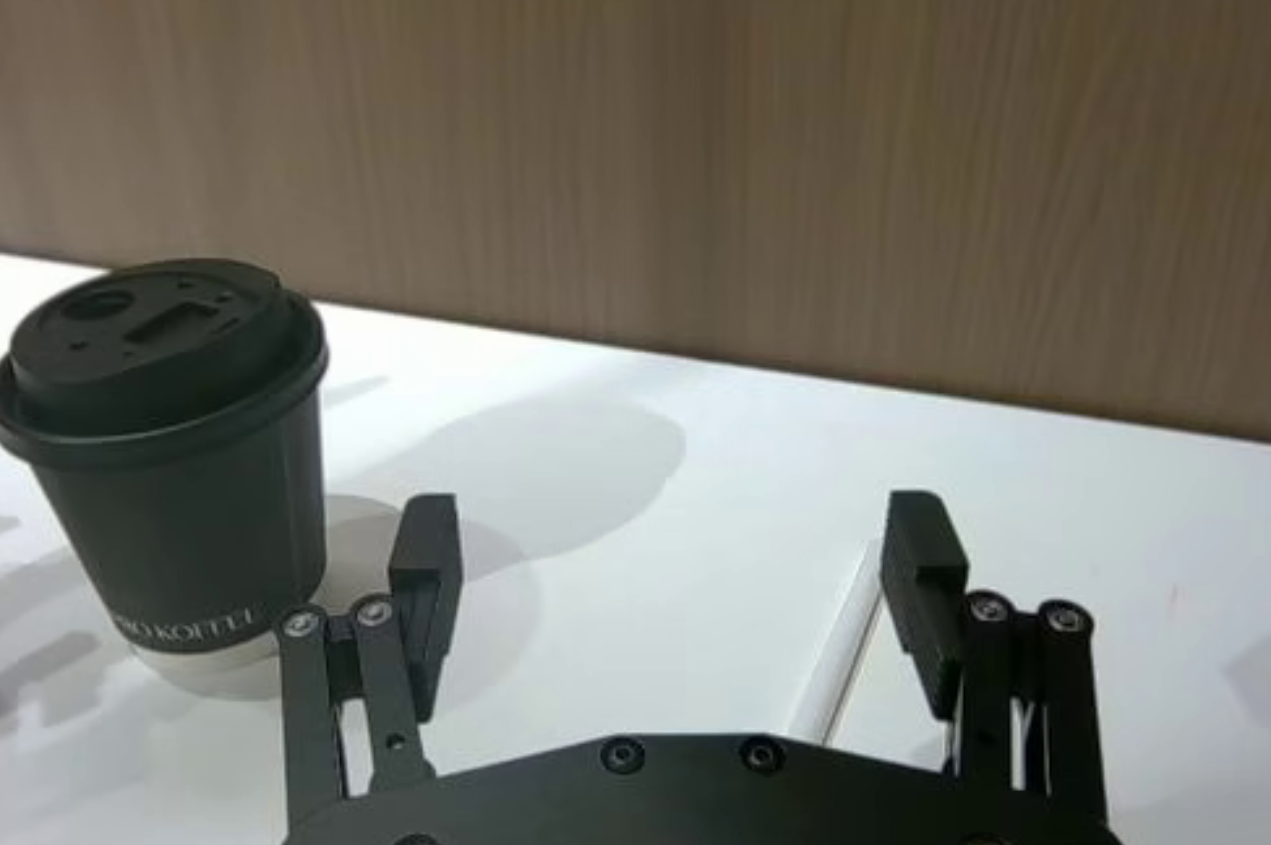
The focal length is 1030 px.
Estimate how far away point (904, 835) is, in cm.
10.5
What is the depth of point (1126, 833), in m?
0.261
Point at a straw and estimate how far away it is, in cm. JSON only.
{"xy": [839, 653], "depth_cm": 31.3}
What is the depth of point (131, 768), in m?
0.278
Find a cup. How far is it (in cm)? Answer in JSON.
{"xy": [173, 452], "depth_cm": 25.5}
